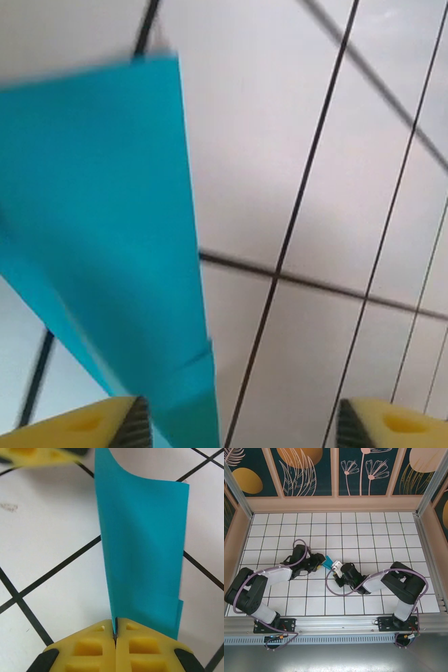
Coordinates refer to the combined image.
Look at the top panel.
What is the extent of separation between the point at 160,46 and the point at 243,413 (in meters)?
0.149

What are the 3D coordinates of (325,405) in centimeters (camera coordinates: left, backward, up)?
(-5.4, -28.4, -9.7)

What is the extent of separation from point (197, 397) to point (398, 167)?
6.86 inches

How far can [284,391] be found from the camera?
24.4cm

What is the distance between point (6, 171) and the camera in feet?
0.390

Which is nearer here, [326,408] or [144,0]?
[144,0]

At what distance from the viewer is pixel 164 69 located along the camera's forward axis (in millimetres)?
146

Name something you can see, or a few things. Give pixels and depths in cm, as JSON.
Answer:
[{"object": "pointed paper", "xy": [76, 197], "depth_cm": 13.4}]

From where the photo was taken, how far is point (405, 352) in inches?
14.74

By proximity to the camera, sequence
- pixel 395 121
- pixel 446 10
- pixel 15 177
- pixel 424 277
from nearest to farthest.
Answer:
pixel 15 177 < pixel 395 121 < pixel 446 10 < pixel 424 277

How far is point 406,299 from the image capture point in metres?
0.353

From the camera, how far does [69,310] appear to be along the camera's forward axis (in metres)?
0.140

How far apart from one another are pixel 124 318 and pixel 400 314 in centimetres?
24.2

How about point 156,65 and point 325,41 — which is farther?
point 325,41

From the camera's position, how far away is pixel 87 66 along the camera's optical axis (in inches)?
5.11

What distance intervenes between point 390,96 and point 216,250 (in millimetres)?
141

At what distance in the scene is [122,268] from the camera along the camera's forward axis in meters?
0.151

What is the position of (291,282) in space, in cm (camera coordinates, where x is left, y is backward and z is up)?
(-2.9, -22.8, -2.5)
